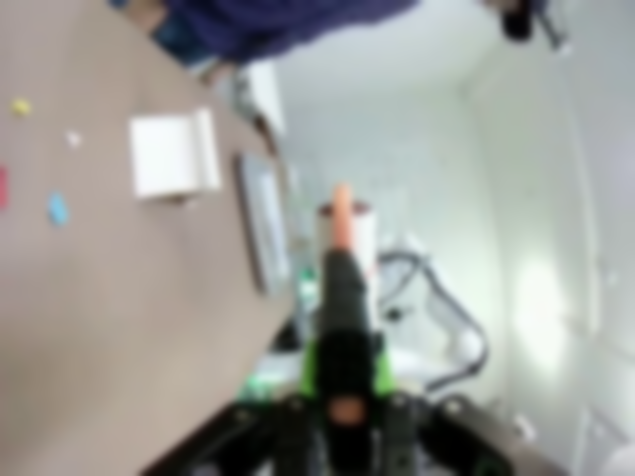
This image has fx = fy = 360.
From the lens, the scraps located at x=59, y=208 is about 262 mm away.
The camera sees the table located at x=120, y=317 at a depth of 329 mm.
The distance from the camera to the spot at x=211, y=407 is 480 mm.
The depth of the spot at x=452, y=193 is 3689 mm.
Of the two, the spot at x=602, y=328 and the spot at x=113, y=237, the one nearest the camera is the spot at x=113, y=237.
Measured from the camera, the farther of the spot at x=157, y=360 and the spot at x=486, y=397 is the spot at x=486, y=397.
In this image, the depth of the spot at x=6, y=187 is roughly 201 mm.
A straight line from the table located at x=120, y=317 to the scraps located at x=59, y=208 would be 129 mm long.
